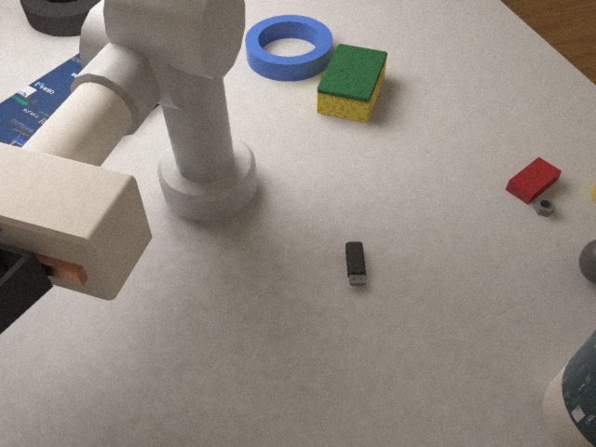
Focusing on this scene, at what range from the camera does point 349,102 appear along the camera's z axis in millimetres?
598

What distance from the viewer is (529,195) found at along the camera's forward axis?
52.9cm

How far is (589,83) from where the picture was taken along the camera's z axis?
655 millimetres

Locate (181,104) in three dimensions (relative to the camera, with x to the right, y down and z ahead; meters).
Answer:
(-0.093, -0.094, 0.439)

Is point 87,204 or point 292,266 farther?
point 292,266

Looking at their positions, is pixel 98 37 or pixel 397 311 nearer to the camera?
pixel 98 37

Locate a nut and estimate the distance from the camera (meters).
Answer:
[546, 204], 0.533 meters

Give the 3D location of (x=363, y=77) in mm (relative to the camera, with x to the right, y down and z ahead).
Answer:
(73, -161, 609)

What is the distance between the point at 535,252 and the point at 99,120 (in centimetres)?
38.5

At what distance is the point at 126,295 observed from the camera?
18.84 inches

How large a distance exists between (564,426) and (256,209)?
31.4 cm

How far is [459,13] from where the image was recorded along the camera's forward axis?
0.76m

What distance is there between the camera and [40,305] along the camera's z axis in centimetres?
47.3

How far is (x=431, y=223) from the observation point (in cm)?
52.4

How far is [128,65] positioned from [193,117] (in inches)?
2.84

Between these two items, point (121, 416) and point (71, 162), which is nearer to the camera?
point (71, 162)

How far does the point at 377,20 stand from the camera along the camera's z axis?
29.41 inches

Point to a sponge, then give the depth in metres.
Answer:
(351, 83), 0.603 metres

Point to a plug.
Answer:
(356, 264)

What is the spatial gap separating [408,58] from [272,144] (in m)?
0.23
